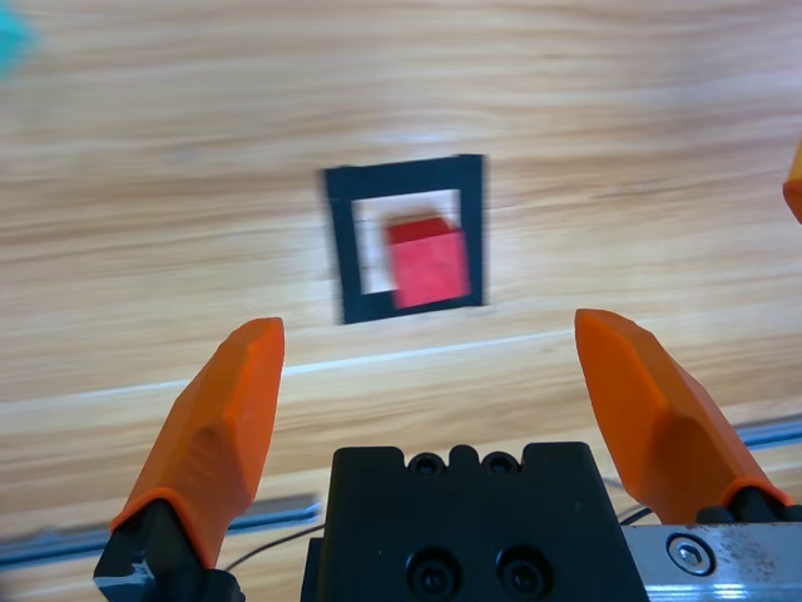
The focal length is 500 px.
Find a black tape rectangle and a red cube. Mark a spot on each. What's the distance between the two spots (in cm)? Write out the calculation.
Black tape rectangle: at (342, 245), depth ≈ 31.4 cm
Red cube: at (427, 264), depth ≈ 29.0 cm
Gap in the image plane ≈ 5.4 cm
Depth gap = 31.4 - 29.0 = 2.4 cm
Straight-line distance = √(gap in the image plane² + depth gap²) = √(5.4² + 2.4²) = 5.9 cm
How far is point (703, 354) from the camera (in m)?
0.39
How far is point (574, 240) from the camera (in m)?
0.33
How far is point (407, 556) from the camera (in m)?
0.06
